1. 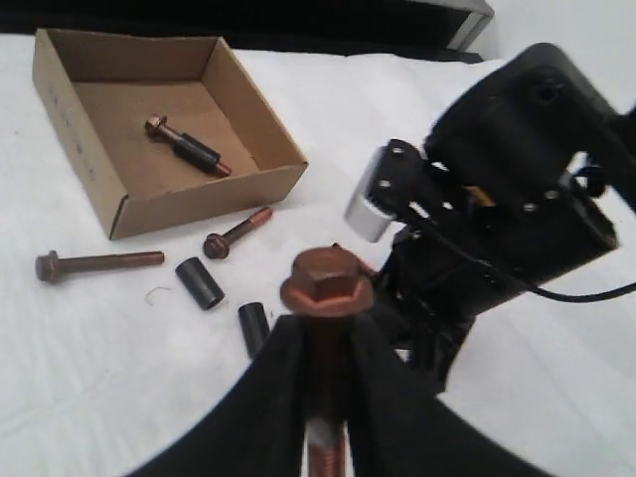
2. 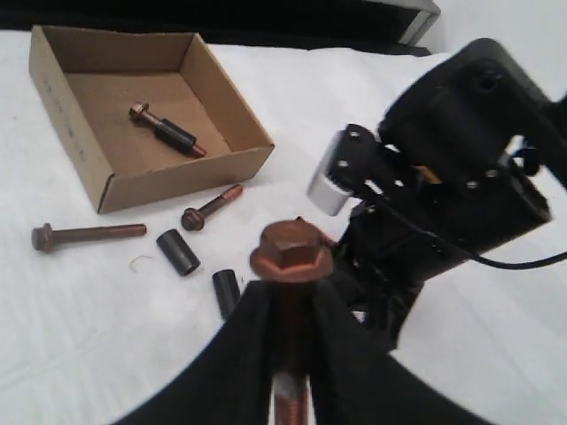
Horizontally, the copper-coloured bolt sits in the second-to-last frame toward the left.
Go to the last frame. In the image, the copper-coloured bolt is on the left.
